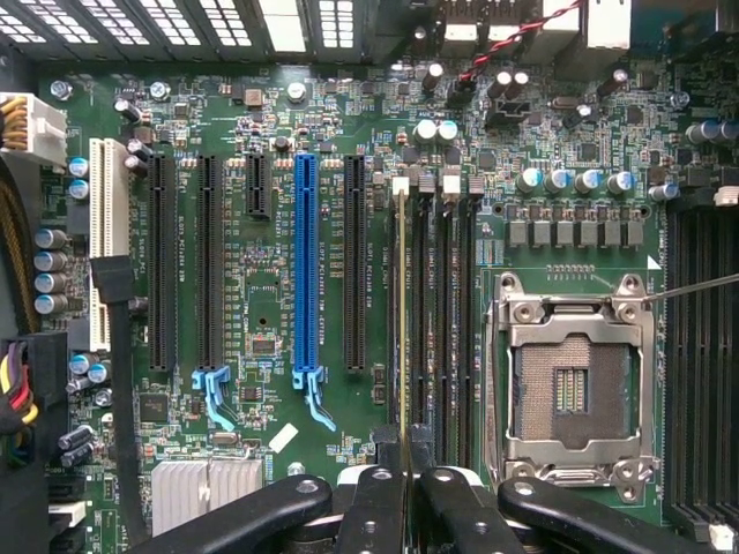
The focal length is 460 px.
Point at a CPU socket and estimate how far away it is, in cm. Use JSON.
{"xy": [579, 387], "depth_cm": 20.0}
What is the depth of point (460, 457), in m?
0.199
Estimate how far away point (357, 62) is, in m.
0.199
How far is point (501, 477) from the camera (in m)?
0.199
